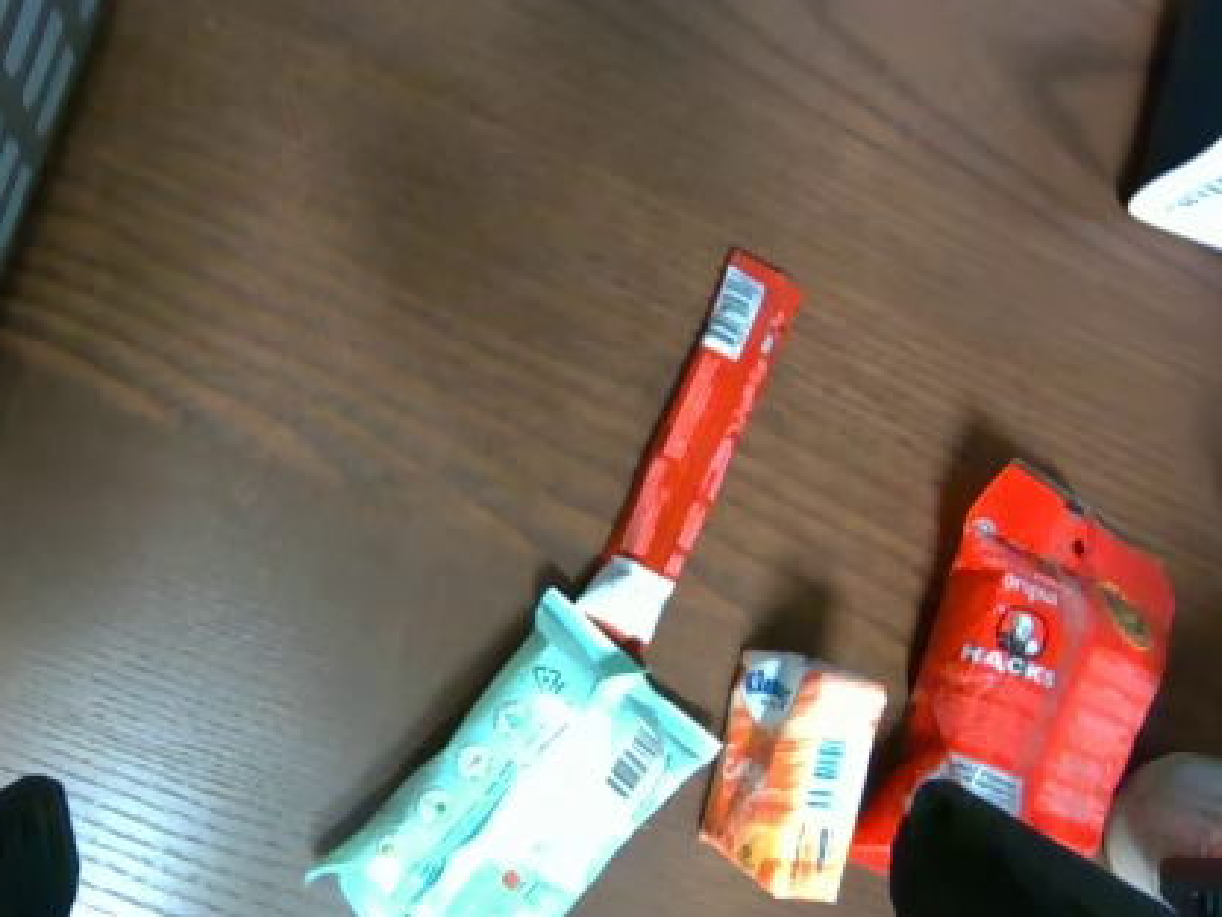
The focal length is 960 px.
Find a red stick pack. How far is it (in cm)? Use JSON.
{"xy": [759, 301], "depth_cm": 35.4}
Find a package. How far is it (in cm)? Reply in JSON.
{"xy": [1047, 651], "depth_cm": 33.3}
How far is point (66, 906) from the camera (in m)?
0.101
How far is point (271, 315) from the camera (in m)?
0.332
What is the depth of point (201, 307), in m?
0.328
